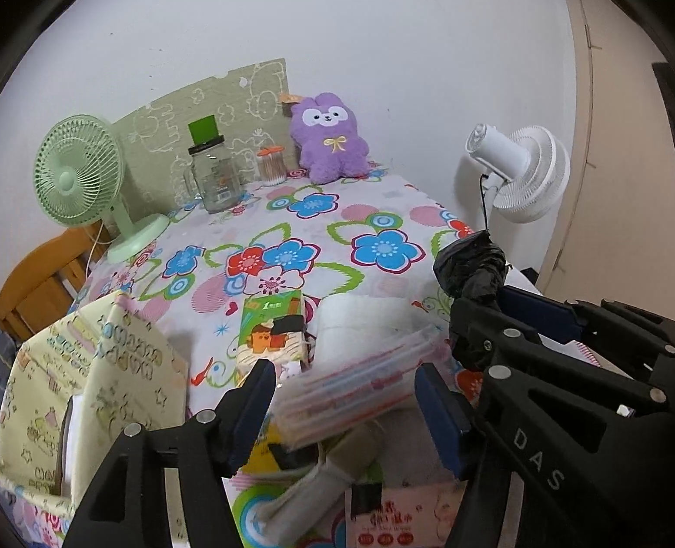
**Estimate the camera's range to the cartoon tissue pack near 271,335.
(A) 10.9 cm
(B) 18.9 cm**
B

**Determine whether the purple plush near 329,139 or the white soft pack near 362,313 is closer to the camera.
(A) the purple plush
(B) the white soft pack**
B

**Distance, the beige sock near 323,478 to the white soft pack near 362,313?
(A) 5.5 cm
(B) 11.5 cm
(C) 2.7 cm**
B

